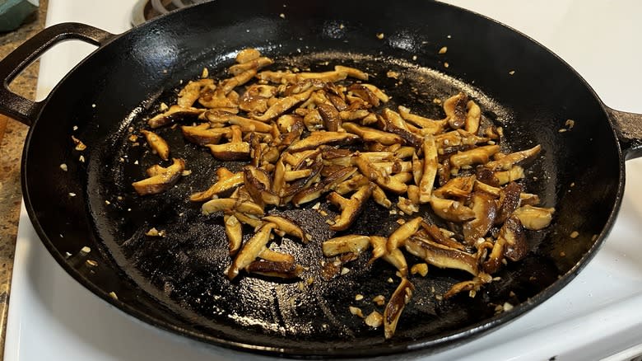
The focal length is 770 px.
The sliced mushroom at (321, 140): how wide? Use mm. 8 millimeters
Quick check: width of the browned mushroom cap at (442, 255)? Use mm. 11 millimeters
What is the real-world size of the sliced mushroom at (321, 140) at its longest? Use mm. 43 millimeters
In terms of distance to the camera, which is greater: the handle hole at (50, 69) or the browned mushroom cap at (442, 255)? The handle hole
